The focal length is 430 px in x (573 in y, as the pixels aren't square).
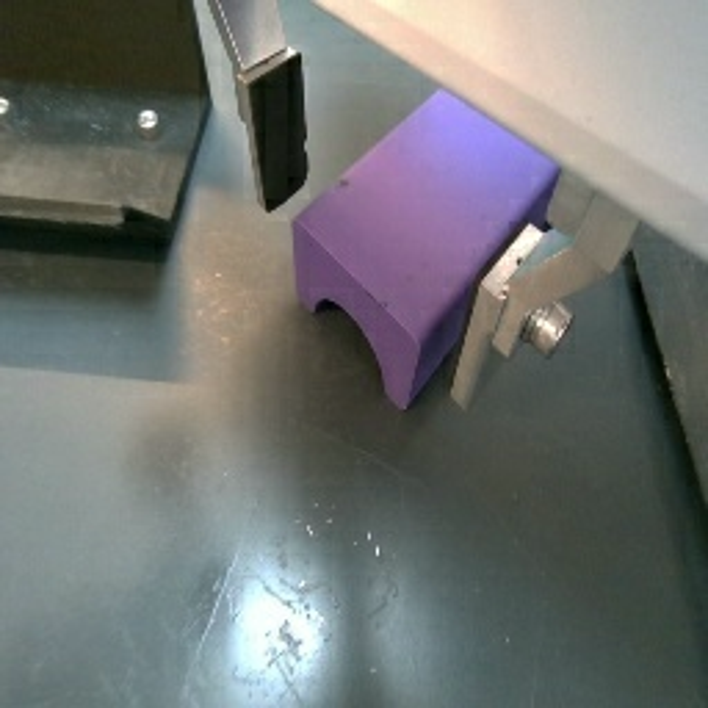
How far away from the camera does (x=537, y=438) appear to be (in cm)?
15.9

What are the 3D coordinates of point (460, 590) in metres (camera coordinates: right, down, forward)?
(0.036, 0.056, 0.136)

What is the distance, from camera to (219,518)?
14.4 cm

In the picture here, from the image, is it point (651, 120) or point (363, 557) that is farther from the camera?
point (363, 557)

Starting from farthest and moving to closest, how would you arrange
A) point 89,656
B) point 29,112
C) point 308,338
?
point 29,112
point 308,338
point 89,656

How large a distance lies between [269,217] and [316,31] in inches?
4.90

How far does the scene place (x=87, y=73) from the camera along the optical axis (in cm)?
22.3

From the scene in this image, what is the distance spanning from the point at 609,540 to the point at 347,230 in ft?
0.389

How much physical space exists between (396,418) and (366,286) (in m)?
0.042

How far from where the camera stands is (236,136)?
22.5cm

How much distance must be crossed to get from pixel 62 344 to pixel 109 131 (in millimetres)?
91

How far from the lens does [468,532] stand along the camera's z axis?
14.4 cm

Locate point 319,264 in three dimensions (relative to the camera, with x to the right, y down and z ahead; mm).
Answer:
(-9, -24, 154)

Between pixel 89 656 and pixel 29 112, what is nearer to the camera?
pixel 89 656

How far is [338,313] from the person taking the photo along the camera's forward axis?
180 millimetres

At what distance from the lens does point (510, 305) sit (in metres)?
0.110

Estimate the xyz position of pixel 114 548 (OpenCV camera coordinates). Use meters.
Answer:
(-0.075, 0.048, 0.139)

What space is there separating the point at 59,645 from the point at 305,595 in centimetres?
7.3

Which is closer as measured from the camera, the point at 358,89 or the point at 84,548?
the point at 84,548

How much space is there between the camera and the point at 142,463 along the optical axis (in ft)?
0.495

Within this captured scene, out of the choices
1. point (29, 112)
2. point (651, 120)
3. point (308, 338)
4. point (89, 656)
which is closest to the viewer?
point (651, 120)

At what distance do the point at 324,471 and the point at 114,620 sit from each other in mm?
73

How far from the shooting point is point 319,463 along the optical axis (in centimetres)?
15.3
